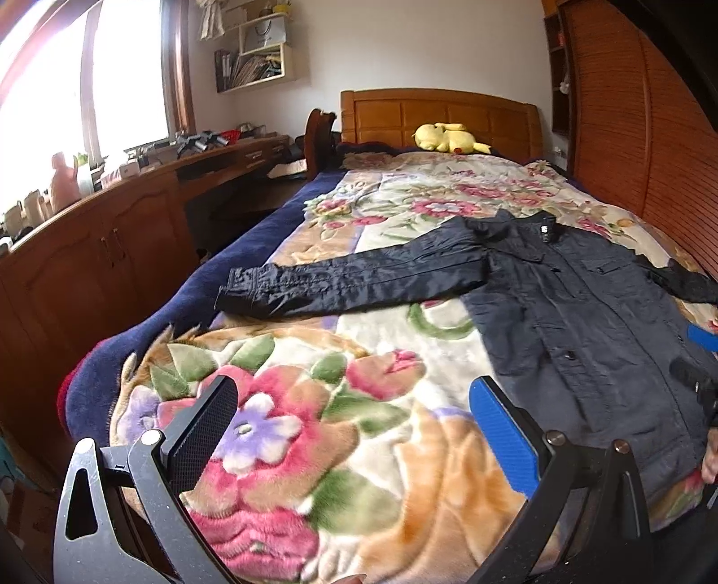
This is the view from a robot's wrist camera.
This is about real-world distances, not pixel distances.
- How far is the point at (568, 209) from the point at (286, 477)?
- 43.2 inches
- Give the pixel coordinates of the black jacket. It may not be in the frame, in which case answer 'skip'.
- (583, 314)
